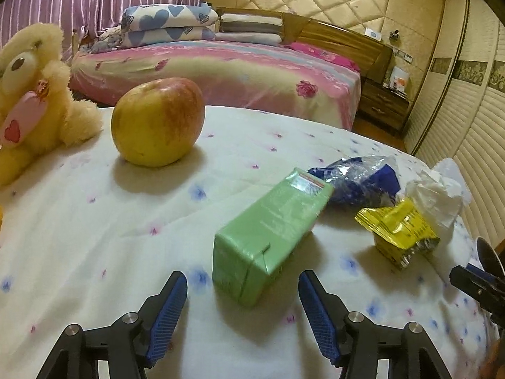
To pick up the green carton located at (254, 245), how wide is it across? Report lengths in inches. ~1.3 inches
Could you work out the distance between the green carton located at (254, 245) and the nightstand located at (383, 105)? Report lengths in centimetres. ~233.7 centimetres
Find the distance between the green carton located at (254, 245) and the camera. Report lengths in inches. ~4.3 inches
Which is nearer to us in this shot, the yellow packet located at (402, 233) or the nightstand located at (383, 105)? The yellow packet
